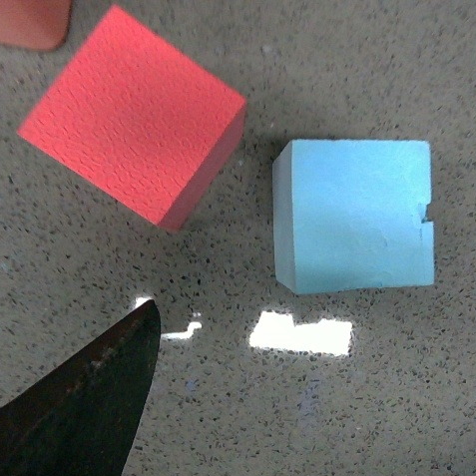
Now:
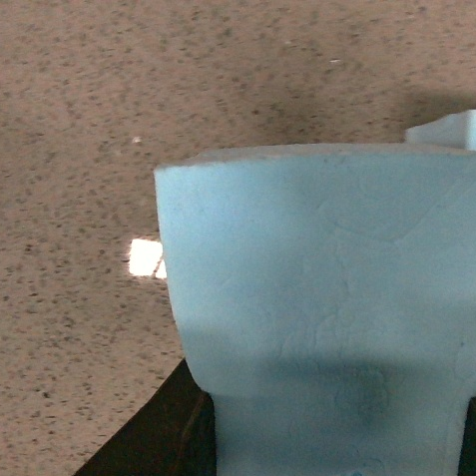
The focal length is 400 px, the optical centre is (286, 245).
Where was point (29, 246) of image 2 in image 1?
hidden
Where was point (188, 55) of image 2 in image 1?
[436, 62]
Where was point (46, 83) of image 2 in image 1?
[334, 81]
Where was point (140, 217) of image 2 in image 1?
hidden
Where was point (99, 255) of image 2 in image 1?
hidden
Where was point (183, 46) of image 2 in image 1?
[433, 56]
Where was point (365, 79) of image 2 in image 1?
out of view
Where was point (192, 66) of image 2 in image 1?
[439, 71]
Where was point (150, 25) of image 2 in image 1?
[409, 40]
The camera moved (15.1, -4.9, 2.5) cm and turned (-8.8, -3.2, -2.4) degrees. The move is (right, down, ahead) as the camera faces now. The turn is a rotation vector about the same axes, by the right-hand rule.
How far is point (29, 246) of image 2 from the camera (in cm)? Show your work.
Match in image 1: hidden, so can't triangulate
Depth by eye ≈ 18.5 cm
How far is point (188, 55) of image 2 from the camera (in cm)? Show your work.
Match in image 1: (436, 62)
Lens distortion: small
With the camera's turn undone = (436, 62) rotated by (8.8, 3.2, 2.4) degrees = (487, -17)
Parallax in x = 487 - 188 = 299 px
Pixels from centre = 487 - 286 = 201 px
Depth = (focal length · move right - pixels from centre · move ahead) / parallax = (400 · 15.1 - 201 · 2.5) / 299 = (6040 - 502.5) / 299 = 5537.5 / 299 = 18.5 cm
